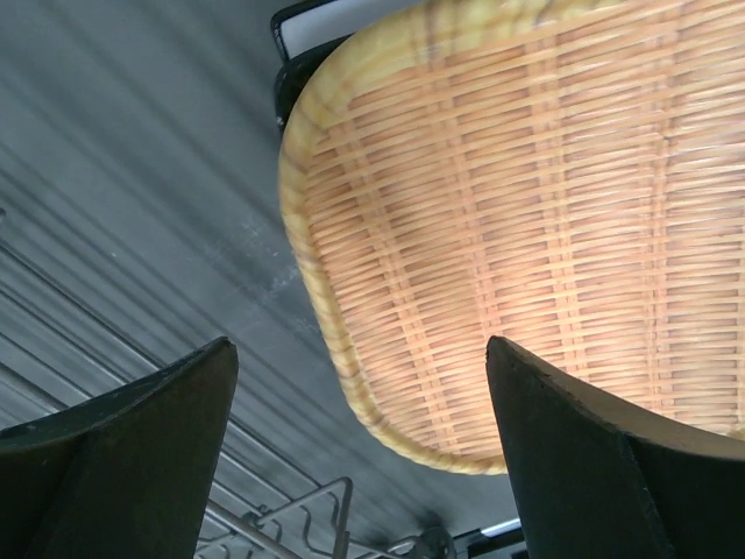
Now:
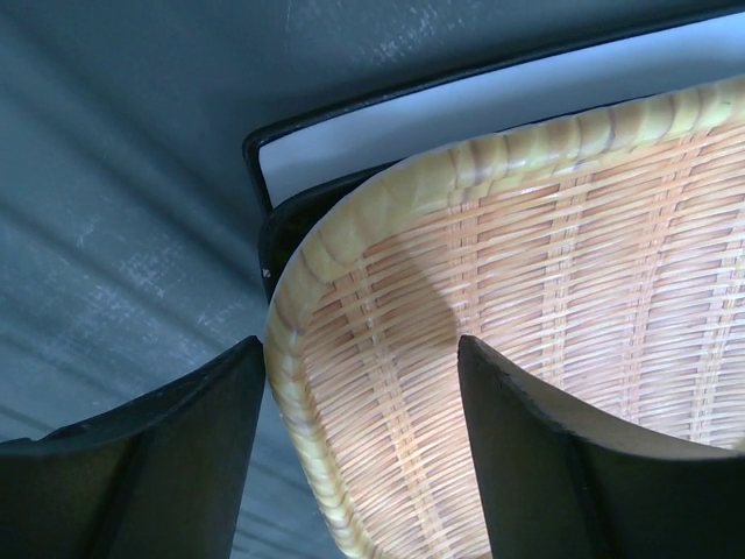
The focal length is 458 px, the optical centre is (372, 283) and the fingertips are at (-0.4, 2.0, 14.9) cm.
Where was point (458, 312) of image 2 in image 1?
[450, 184]
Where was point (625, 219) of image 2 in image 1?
[613, 93]
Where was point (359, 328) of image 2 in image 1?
[356, 182]
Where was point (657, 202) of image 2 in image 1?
[647, 73]
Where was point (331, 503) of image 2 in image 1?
[335, 347]
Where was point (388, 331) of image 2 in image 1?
[383, 190]
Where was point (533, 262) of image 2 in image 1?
[519, 137]
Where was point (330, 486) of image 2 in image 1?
[333, 328]
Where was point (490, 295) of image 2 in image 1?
[480, 169]
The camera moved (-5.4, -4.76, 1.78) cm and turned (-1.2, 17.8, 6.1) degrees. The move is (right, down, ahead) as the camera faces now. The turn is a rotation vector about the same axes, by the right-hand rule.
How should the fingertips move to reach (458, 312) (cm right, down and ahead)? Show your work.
Match in image 1: (450, 184)
Lens distortion: small
With the camera's turn undone = (450, 184) rotated by (1.2, -17.8, -6.1) degrees = (295, 174)
Disparity in x = 295 - 458 = -163 px
Pixels from centre = 295 - 372 = -77 px
Depth = (focal length * move right - pixels from centre * move ahead) / disparity = (458 * (-5.4) - (-77) * 1.78) / (-163) = (-2473.2 - (-137.06)) / (-163) = -2336.14 / (-163) = 14.3 cm
Right of the camera = (x - centre x) * depth / focal length = (458 - 372) * 14.3 / 458 = 2.7 cm
Down from the camera = (y - centre y) * depth / focal length = (312 - 283) * 14.3 / 458 = 0.9 cm
From the fingertips = (right, down, depth) - fingertips = (2.7, 0.9, 14.3) - (-0.4, 2.0, 14.9) = (3.1, -1.1, -0.6) cm
Would the fingertips close on that exact spot? maybe
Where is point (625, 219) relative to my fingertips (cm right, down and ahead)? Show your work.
Match in image 1: (613, 93)
Lens distortion: small
With the camera's turn undone = (613, 93) rotated by (1.2, -17.8, -6.1) degrees = (435, 85)
Disparity in x = 435 - 625 = -190 px
Pixels from centre = 435 - 372 = 63 px
Depth = (focal length * move right - pixels from centre * move ahead) / disparity = (458 * (-5.4) - 63 * 1.78) / (-190) = (-2473.2 - 112.14) / (-190) = -2585.34 / (-190) = 13.6 cm
Right of the camera = (x - centre x) * depth / focal length = (625 - 372) * 13.6 / 458 = 7.5 cm
Down from the camera = (y - centre y) * depth / focal length = (219 - 283) * 13.6 / 458 = -1.9 cm
From the fingertips = (right, down, depth) - fingertips = (7.5, -1.9, 13.6) - (-0.4, 2.0, 14.9) = (7.9, -3.9, -1.3) cm
Would the fingertips close on that exact spot? no
